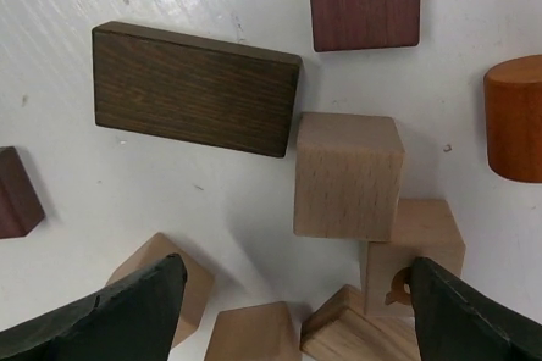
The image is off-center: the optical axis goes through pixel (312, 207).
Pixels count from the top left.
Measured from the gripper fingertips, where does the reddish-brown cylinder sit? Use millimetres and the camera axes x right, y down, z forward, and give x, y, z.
(65, -47, -25)
